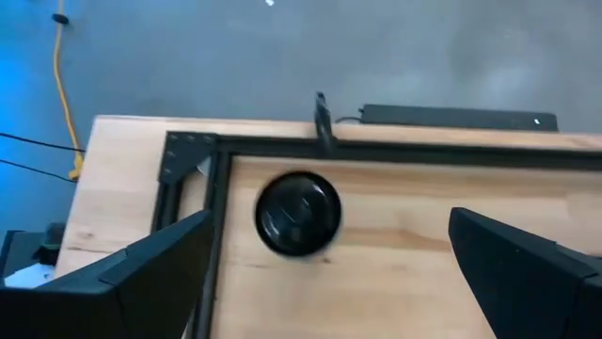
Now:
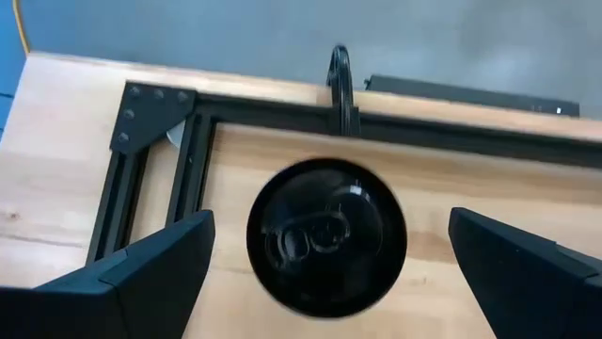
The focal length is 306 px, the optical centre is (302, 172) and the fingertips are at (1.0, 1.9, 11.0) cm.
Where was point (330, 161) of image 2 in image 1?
[300, 173]
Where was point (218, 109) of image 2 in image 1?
[233, 146]
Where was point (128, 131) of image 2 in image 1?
[170, 167]
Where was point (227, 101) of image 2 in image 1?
[239, 139]
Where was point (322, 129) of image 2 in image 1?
[311, 155]
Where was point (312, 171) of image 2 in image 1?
[292, 182]
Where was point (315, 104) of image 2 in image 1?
[305, 136]
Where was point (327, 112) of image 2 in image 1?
[314, 142]
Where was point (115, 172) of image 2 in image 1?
[161, 198]
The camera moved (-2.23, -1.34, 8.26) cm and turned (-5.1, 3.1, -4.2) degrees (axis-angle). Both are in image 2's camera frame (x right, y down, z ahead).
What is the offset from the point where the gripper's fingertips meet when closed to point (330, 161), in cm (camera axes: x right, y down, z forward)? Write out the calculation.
Match in image 1: (300, 173)
Lens distortion: small
Corrected for the turn = (300, 173) rotated by (5.1, -3.1, 4.2) degrees = (284, 145)
Shift in x = 284 − 330 = -46 px
Pixels from centre = 284 − 302 = -18 px
Depth = (focal length × move right − pixels from centre × move ahead) / shift = (306 × (-2.23) − (-18) × 8.26) / (-46) = (-682.38 − (-148.68)) / (-46) = -533.7 / (-46) = 11.6 cm
Right of the camera = (x − centre x) × depth / focal length = (330 − 302) × 11.6 / 306 = 1.1 cm
Down from the camera = (y − centre y) × depth / focal length = (161 − 172) × 11.6 / 306 = -0.4 cm
Offset = (right, down, depth) − fingertips = (1.1, -0.4, 11.6) − (1.0, 1.9, 11.0) = (0.1, -2.3, 0.6) cm
Between the fingers? no
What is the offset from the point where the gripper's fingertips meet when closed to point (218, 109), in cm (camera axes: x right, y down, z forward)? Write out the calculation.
Match in image 1: (233, 146)
Lens distortion: small
Corrected for the turn = (233, 146) rotated by (5.1, -3.1, 4.2) degrees = (218, 112)
Shift in y = 112 − 109 = 3 px, too small to triangulate
Depth by eye ≈ 25.5 cm
Right of the camera = (x − centre x) × depth / focal length = (218 − 302) × 25.5 / 306 = -7.0 cm
Down from the camera = (y − centre y) × depth / focal length = (109 − 172) × 25.5 / 306 = -5.2 cm
Offset = (right, down, depth) − fingertips = (-7.0, -5.2, 25.5) − (1.0, 1.9, 11.0) = (-8.0, -7.1, 14.5) cm
Between the fingers? no
